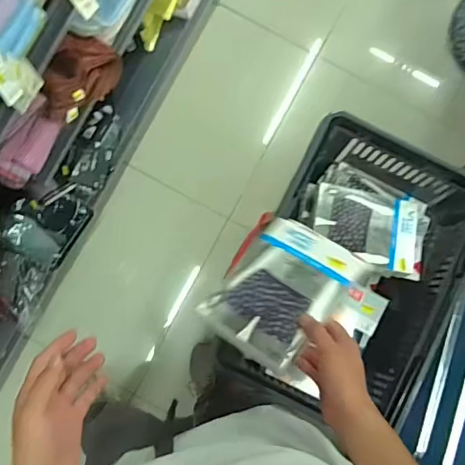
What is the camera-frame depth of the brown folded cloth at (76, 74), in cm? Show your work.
Edge pixels: (64, 37), (64, 120)
Actual size parallel to the image plane: about 18.1 cm
Size in the image = 120 - 37 = 83 px
Focal length: about 490 px
Distance = focal length * actual size / size in the image = 490 * 18.1 / 83 = 106.9 cm
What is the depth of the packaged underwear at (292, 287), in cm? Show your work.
Edge pixels: (328, 239), (236, 348)
Actual size parallel to the image plane: about 18.5 cm
Size in the image = sqrt((328 - 236)^2 + (348 - 239)^2) = 143 px
Distance = focal length * actual size / size in the image = 490 * 18.5 / 143 = 63.4 cm
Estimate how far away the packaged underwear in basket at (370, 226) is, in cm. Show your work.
Edge pixels: (312, 224), (420, 249)
Actual size parallel to the image plane: about 20.0 cm
Size in the image = sqrt((420 - 312)^2 + (249 - 224)^2) = 111 px
Distance = focal length * actual size / size in the image = 490 * 20.0 / 111 = 88.3 cm
